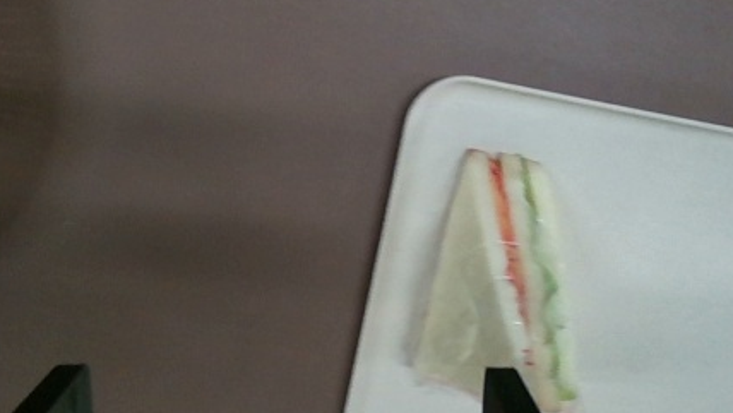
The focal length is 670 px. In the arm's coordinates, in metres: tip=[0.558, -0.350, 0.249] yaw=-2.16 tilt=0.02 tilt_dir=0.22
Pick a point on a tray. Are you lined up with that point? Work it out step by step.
Tray: pixel (715, 307)
Spot straight below the gripper: (325, 185)
Offset right in the image ≈ 0.245 m
Offset up in the image ≈ -0.082 m
Image right, in the arm's axes = (cos(yaw), sin(yaw)) = (cos(-2.16), sin(-2.16)) = (-0.556, -0.831)
Image up, in the arm's axes = (-sin(yaw), cos(yaw)) = (0.831, -0.556)
Move = offset right · image right + offset up · image up = 0.245 · (-0.556, -0.831) + (-0.082) · (0.831, -0.556) = (-0.204, -0.158) m
Goal = tip + move = (0.558, -0.350) + (-0.204, -0.158) = (0.354, -0.508) m
Distance to move = √((-0.204)² + (-0.158)²) = 0.258 m
Lined up (within 0.02 m)? 0.258 ≥ 0.02, so no
